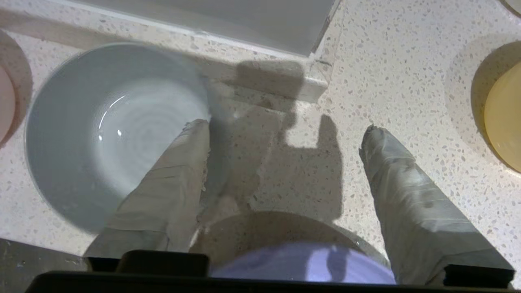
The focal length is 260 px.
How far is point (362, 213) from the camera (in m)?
0.210
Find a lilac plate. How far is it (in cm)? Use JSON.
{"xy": [300, 264], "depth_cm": 19.6}
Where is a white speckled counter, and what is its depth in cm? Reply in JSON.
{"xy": [399, 61], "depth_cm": 22.7}
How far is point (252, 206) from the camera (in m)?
0.212
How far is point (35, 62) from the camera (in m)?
0.222
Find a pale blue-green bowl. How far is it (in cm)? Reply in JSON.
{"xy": [102, 134], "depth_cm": 20.2}
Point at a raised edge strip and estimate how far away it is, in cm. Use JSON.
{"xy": [264, 86], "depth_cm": 21.0}
